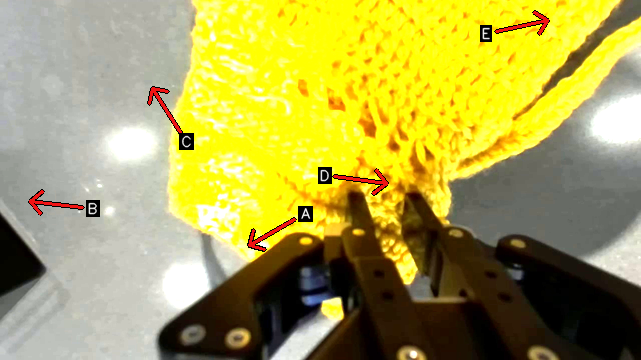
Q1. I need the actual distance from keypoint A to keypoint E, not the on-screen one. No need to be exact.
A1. 157 mm

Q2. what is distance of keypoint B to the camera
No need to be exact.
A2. 253 mm

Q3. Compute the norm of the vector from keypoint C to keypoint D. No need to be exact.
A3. 146 mm

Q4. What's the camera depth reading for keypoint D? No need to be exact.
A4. 158 mm

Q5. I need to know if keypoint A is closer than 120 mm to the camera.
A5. No

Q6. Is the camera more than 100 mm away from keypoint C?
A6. Yes

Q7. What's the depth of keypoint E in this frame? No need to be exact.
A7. 139 mm

